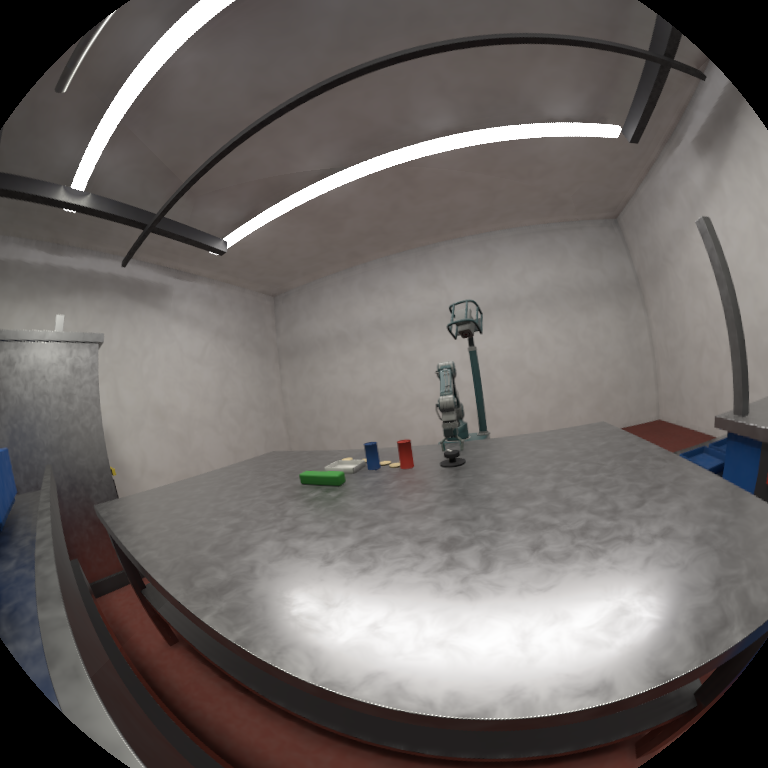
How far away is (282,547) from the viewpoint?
0.573 m

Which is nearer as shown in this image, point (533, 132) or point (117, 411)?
point (533, 132)

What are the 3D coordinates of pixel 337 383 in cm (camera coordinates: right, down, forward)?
(-87.0, -0.9, 514.1)

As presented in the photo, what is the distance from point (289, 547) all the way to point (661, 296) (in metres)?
5.138

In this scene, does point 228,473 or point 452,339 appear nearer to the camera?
point 228,473

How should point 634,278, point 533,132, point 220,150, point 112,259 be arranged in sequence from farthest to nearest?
1. point 634,278
2. point 112,259
3. point 533,132
4. point 220,150

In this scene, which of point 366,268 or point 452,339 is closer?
point 452,339

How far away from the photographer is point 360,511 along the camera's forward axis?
0.771 m

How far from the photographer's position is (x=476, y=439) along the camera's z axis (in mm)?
1569

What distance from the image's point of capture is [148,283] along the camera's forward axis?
2.884 metres

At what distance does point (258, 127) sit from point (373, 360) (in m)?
3.979

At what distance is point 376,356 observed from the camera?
4.839 meters

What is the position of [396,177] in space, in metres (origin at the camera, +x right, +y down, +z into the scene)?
(0.144, -2.386, 2.589)

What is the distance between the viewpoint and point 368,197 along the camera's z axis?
292.5 centimetres

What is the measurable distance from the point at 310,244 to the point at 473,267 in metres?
2.659

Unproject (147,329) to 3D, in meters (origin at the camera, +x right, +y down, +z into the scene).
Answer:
(-3.386, -0.780, 2.905)

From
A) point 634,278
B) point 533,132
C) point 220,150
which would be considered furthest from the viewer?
point 634,278

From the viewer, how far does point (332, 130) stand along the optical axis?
1751mm

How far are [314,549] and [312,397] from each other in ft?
16.273

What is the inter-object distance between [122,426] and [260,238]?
10.571ft

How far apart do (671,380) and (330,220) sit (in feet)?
18.518

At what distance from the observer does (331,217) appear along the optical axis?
10.636 ft

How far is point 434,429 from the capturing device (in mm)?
4512
